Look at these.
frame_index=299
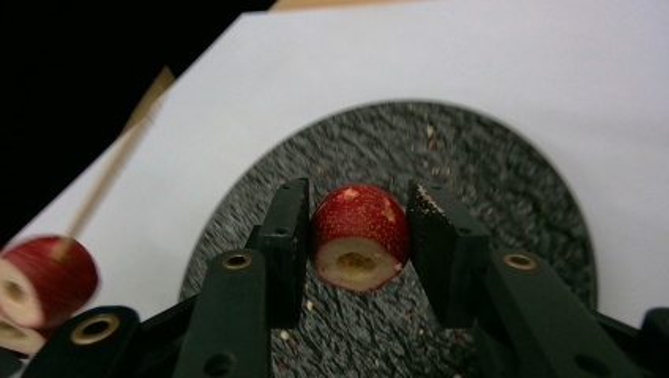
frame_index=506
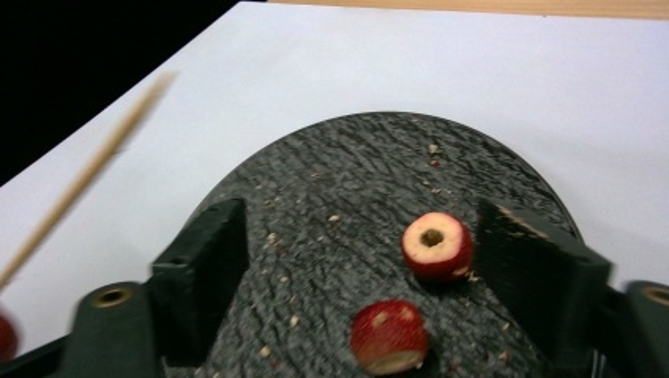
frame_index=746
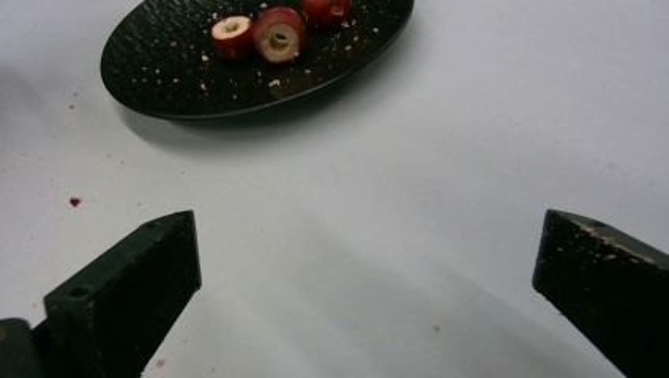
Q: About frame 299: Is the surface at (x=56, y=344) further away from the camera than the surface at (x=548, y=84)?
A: No
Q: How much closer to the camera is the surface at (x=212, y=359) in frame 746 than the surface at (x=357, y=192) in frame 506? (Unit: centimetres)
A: 7.6 cm
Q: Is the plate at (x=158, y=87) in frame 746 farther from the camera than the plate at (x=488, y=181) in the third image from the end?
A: Yes
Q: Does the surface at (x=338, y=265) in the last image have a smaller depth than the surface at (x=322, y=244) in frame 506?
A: Yes
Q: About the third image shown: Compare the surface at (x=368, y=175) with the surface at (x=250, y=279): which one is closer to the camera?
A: The surface at (x=250, y=279)
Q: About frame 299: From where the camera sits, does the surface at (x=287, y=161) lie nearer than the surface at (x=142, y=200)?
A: Yes
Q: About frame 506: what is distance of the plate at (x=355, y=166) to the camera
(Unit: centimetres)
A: 20.9 cm
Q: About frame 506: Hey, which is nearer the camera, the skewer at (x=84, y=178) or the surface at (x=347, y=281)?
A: The surface at (x=347, y=281)
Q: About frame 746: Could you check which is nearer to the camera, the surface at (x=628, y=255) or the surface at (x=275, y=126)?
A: The surface at (x=628, y=255)
